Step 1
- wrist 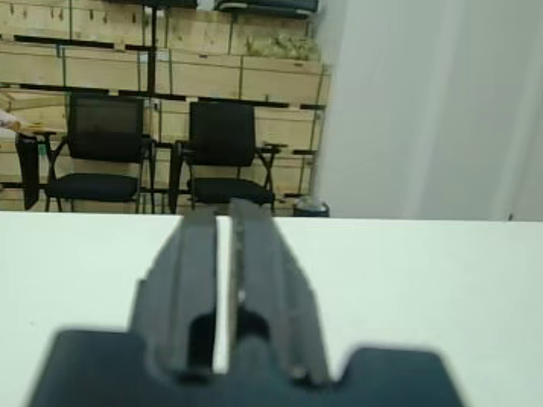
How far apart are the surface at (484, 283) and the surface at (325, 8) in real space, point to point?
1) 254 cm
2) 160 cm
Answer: 1) 254 cm
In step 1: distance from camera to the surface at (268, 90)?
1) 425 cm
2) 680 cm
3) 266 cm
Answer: 3) 266 cm
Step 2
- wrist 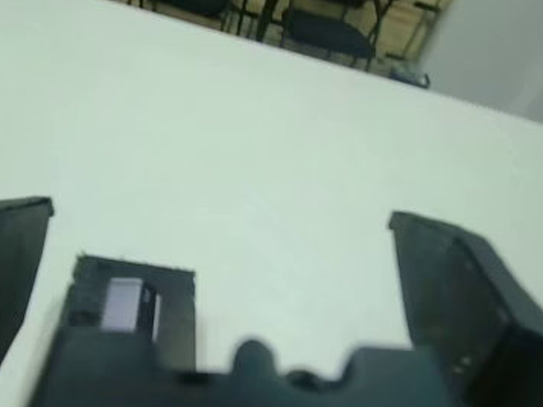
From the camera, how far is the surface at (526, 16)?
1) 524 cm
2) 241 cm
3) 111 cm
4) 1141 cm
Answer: 2) 241 cm
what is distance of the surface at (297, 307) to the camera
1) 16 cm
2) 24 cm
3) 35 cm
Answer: 2) 24 cm
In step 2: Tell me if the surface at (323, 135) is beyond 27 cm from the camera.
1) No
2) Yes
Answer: 2) Yes
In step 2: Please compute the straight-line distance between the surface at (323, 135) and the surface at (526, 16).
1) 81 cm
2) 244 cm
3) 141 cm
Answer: 2) 244 cm
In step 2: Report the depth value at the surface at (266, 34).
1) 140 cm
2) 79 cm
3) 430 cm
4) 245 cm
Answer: 4) 245 cm
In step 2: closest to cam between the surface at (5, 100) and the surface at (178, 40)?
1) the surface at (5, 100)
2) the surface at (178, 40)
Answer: 1) the surface at (5, 100)
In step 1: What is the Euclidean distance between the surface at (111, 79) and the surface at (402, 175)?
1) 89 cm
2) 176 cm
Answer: 2) 176 cm
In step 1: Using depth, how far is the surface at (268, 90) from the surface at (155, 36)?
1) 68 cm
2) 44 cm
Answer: 1) 68 cm
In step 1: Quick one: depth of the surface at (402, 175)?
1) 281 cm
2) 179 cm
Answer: 1) 281 cm
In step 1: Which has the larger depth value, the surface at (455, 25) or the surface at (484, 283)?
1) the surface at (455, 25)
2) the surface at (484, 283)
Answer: 1) the surface at (455, 25)
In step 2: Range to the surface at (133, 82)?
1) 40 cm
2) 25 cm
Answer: 1) 40 cm
